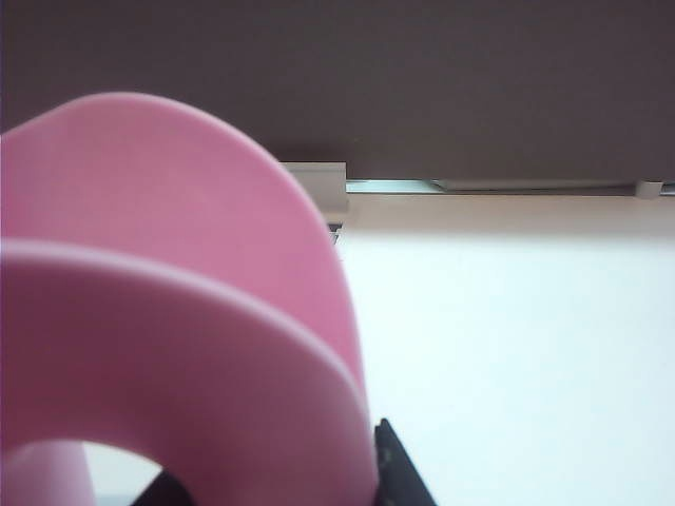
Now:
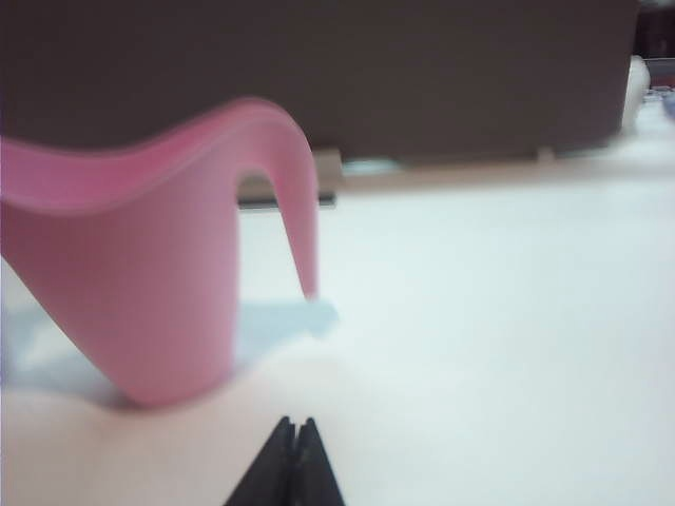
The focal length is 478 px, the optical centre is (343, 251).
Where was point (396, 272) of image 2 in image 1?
[451, 426]
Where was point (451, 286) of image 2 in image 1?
[569, 483]
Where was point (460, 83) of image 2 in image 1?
[538, 80]
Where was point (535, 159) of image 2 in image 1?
[632, 195]
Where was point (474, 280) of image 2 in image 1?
[610, 471]
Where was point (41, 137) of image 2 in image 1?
out of view
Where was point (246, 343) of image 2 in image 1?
out of view
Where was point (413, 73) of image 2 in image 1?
[469, 61]
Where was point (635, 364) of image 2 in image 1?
out of view
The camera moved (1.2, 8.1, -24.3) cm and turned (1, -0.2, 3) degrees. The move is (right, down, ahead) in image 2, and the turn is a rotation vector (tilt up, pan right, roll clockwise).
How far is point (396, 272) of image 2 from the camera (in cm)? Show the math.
Same point in image 1: (451, 426)
Lens distortion: small
With the camera's turn undone = (451, 426) rotated by (-1, 0.2, -3) degrees = (463, 430)
Parallax in y = 430 - 272 = 158 px
Pixels from centre = 430 - 251 = 179 px
Depth = (focal length · move down - pixels from centre · move ahead) / parallax = (478 · 8.1 - 179 · (-24.3)) / 158 = (3871.8 - (-4349.7)) / 158 = 8221.5 / 158 = 52.0 cm
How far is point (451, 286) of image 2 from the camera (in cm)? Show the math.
Same point in image 1: (569, 483)
Lens distortion: small
With the camera's turn undone = (569, 483) rotated by (-1, 0.2, -3) degrees = (585, 481)
Parallax in y = 481 - 286 = 195 px
Pixels from centre = 481 - 251 = 230 px
Depth = (focal length · move down - pixels from centre · move ahead) / parallax = (478 · 8.1 - 230 · (-24.3)) / 195 = (3871.8 - (-5589)) / 195 = 9460.8 / 195 = 48.5 cm
